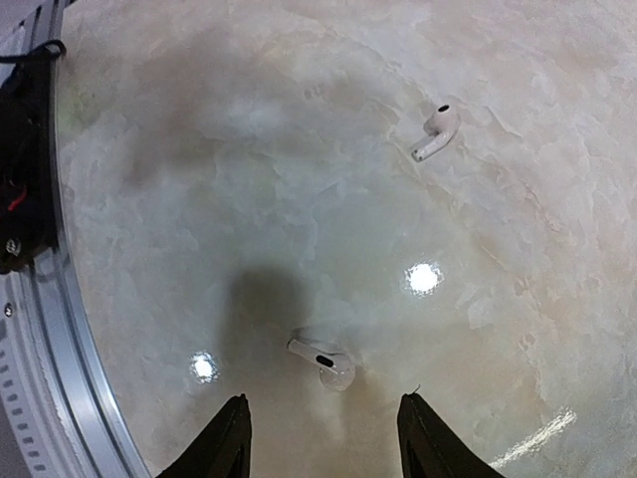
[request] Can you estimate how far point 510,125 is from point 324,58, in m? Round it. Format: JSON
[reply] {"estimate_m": 0.11}
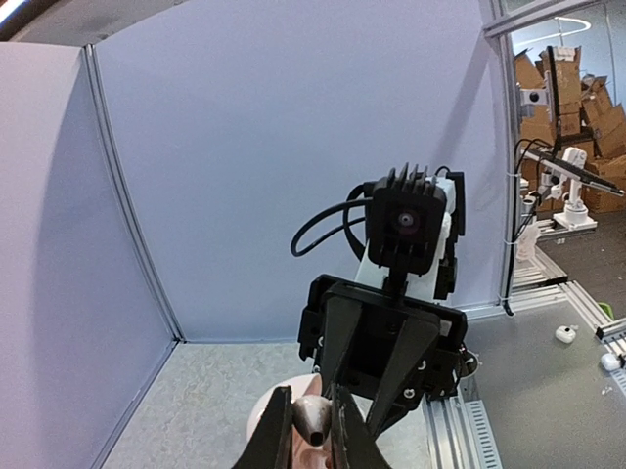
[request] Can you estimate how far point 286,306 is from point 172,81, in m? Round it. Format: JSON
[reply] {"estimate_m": 0.68}
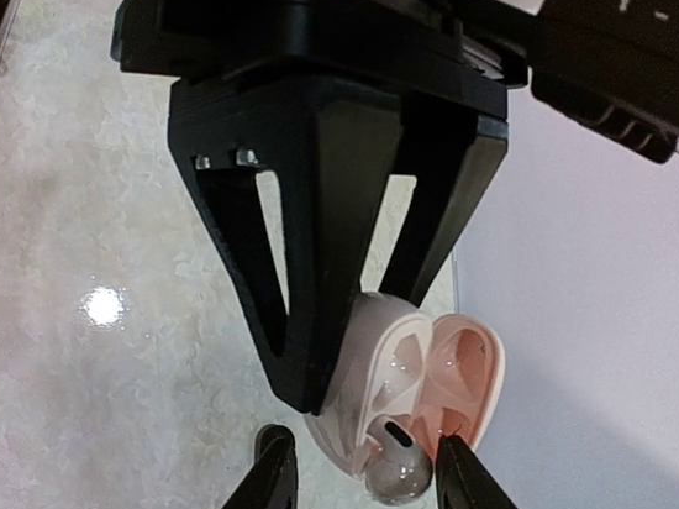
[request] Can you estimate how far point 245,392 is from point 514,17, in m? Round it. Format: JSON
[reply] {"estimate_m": 0.42}
